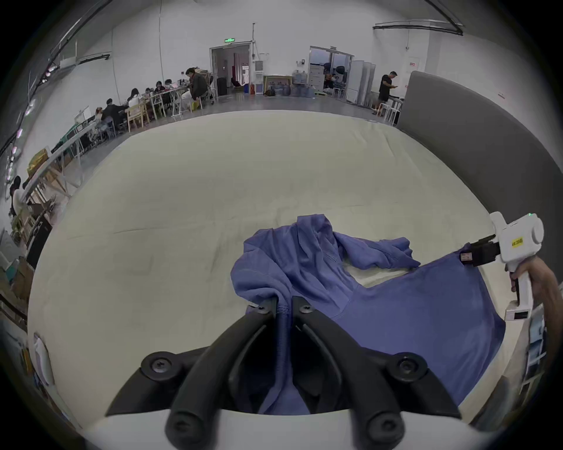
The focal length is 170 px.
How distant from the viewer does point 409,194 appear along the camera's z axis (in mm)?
353

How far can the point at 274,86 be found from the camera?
14.156 ft

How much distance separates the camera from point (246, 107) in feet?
10.13

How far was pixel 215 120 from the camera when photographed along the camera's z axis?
0.71 metres

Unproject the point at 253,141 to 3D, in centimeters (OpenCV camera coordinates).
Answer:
(-9.2, -27.4, 49.6)

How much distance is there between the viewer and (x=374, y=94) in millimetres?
4156

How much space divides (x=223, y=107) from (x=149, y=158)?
401.5 centimetres

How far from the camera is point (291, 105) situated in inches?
136.31

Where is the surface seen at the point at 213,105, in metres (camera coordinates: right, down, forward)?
(-1.866, -3.325, 3.573)

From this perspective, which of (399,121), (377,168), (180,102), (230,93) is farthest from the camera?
(230,93)

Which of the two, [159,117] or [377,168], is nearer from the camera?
[377,168]

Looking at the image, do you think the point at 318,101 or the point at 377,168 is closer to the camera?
the point at 377,168

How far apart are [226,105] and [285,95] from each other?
2.33 meters

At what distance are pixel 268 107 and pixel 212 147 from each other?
3.57m

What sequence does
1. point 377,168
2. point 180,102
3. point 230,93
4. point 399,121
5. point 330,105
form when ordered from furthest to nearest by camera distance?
point 230,93 → point 330,105 → point 180,102 → point 399,121 → point 377,168

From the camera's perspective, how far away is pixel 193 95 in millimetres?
2784

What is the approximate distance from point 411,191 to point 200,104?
4720 millimetres

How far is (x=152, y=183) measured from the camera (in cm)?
35.2

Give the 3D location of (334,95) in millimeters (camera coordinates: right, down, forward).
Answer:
(2284, -5608, 5540)

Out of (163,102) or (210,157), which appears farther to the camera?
(163,102)

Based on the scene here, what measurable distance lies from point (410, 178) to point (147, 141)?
44.83 inches

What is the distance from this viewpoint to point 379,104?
3747 mm

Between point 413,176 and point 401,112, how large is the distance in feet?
2.91
